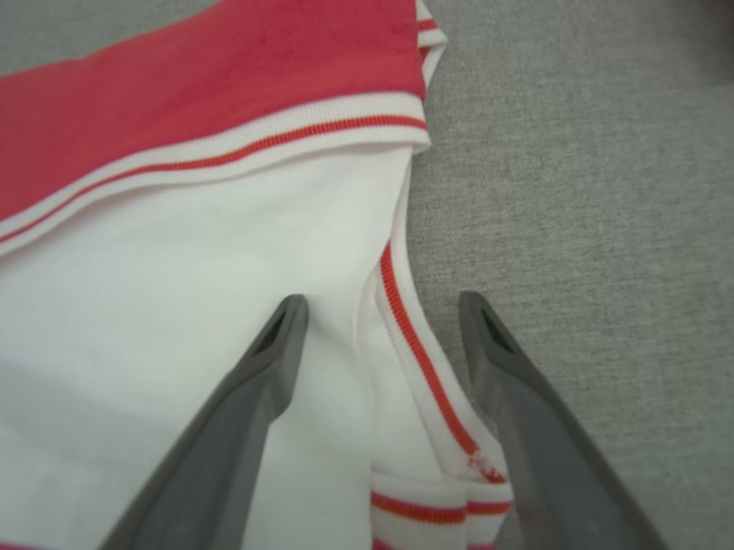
Is the spot at pixel (356, 380) less than 0.04 m from the camera?
A) No
B) Yes
A
Could you estimate how far the spot at pixel (27, 283) is from the camera?
A) 0.11 m
B) 0.07 m
A
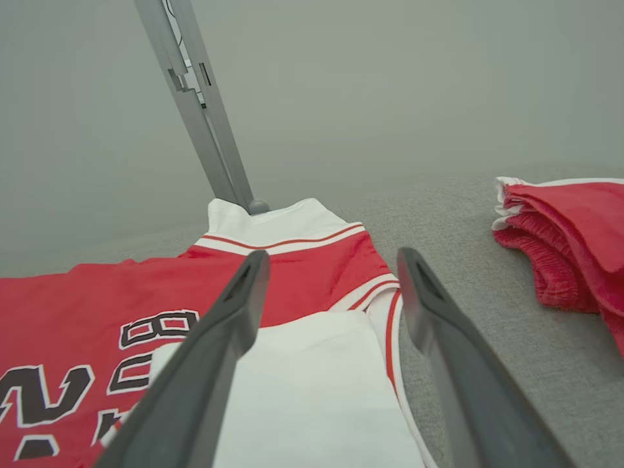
Is the spot at pixel (463, 381) less than 0.1 m from the camera?
A) No
B) Yes
B
Could you estimate how far the spot at pixel (129, 67) is from the camera?
A) 0.52 m
B) 0.28 m
A
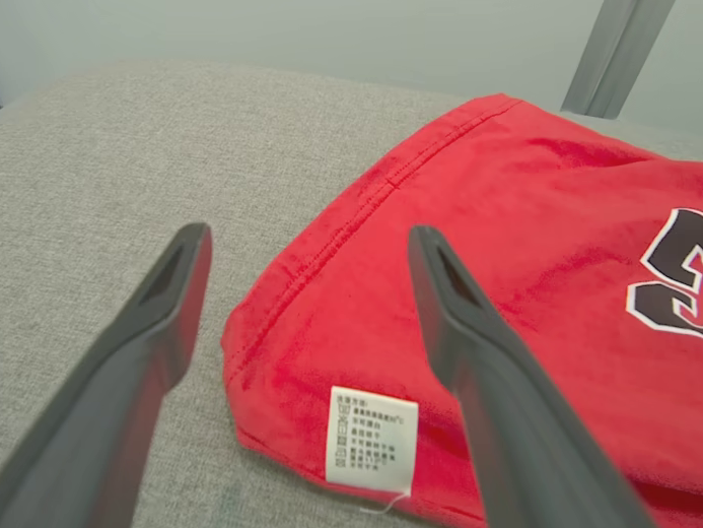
Is the spot at pixel (389, 221) less than 0.13 m from the camera?
A) Yes
B) No
B
Could you estimate how far the spot at pixel (279, 7) is from the camera?
A) 0.37 m
B) 0.65 m
B
